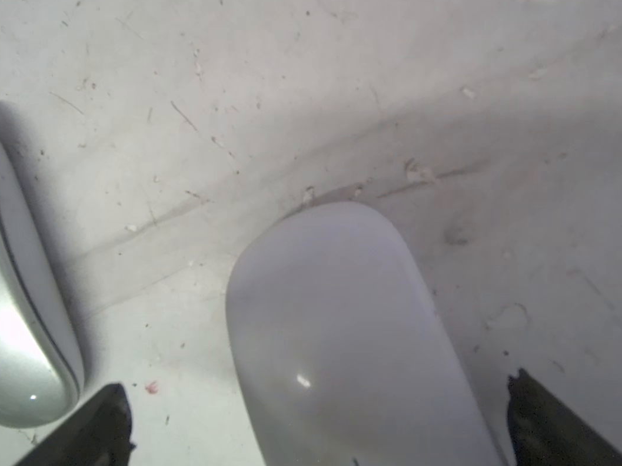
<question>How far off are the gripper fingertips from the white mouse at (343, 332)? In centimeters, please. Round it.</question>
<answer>2</answer>
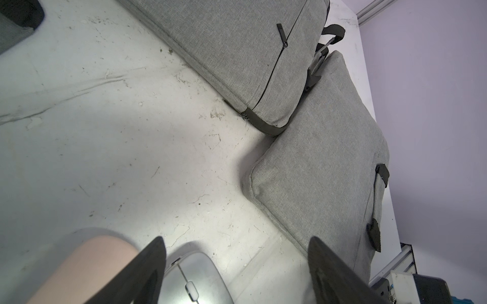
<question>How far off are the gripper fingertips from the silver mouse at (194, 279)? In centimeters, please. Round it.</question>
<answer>10</answer>
